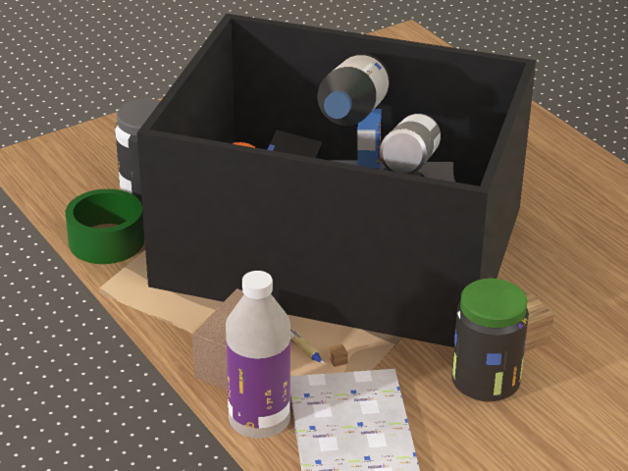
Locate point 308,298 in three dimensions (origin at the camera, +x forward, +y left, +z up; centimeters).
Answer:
(172.8, 0.6, -7.4)

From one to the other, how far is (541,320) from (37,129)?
7.036 feet

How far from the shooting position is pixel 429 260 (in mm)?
1644

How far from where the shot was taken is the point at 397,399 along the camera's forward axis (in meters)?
1.62

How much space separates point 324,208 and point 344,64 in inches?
8.32

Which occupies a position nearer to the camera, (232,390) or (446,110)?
(232,390)

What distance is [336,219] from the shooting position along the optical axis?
1649 mm

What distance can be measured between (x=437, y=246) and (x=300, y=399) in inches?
8.86

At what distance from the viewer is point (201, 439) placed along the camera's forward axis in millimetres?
2727

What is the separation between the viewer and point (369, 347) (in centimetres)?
170.4

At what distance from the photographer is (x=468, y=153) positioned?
1.90 m

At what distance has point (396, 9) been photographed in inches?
161.59

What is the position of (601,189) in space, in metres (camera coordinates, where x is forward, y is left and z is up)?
(1.971, -0.383, 0.061)

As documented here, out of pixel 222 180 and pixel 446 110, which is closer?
pixel 222 180

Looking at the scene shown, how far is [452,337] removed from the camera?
1697 millimetres

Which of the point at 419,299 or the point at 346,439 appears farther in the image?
the point at 419,299

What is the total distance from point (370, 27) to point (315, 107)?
2134 mm
